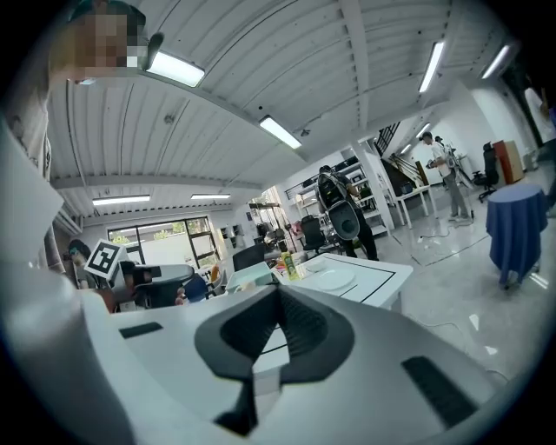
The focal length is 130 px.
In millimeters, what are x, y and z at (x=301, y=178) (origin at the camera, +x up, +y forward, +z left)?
(1721, 5095, -974)

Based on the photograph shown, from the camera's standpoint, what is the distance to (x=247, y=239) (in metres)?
4.837

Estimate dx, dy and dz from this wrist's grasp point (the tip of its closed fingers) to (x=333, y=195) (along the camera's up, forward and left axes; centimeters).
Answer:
(37.5, 147.1, -71.1)

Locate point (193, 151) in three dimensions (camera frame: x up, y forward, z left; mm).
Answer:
(1278, 2000, 1546)

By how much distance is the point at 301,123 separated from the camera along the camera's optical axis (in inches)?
90.18

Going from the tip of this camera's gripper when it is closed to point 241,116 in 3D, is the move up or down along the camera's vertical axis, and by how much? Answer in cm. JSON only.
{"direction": "up", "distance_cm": 149.7}

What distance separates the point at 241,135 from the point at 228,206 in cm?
326.9

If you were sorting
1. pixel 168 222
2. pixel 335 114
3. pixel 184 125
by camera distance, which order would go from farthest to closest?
pixel 168 222
pixel 335 114
pixel 184 125

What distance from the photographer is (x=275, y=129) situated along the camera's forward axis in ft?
5.961

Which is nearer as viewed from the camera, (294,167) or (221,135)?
(221,135)

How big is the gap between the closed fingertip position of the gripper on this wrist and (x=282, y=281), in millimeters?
379

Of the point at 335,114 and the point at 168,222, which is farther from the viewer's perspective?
the point at 168,222

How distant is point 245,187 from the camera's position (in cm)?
408.9

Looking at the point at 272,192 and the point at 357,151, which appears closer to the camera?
the point at 357,151

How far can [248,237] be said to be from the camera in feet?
15.944

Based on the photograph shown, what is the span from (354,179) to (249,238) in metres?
3.926

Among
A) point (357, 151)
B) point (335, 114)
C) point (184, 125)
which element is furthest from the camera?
point (357, 151)

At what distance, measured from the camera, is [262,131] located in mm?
1955

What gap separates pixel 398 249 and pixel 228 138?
11.558 feet

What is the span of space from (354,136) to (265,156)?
7.938 feet

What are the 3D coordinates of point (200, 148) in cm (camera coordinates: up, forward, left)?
(133.2, 200.8, 140.9)

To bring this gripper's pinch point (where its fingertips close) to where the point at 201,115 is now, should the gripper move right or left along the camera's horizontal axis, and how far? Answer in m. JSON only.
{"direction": "left", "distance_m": 1.056}

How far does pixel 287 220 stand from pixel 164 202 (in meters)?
4.097

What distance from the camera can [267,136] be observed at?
2.145 metres

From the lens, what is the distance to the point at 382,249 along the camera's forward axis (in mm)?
1992

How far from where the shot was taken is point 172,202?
3.328 metres

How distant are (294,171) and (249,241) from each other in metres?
2.938
